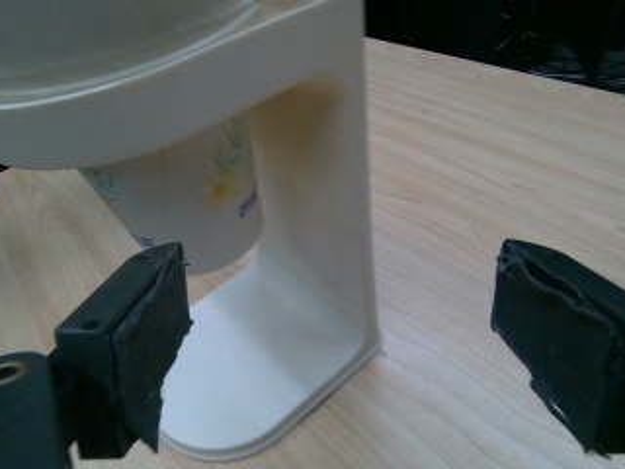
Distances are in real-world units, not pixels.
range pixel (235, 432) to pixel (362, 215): 12.6 cm.
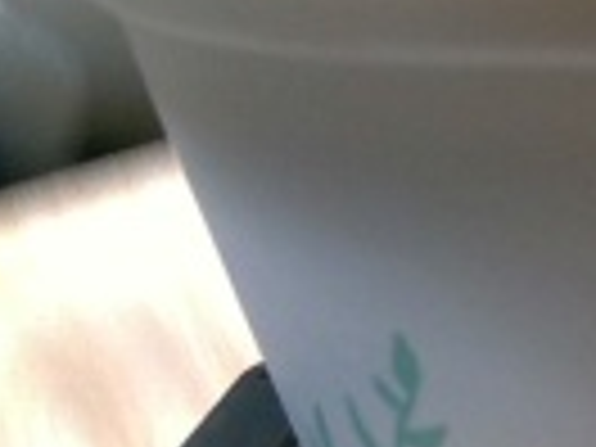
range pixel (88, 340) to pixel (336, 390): 30.5 cm.
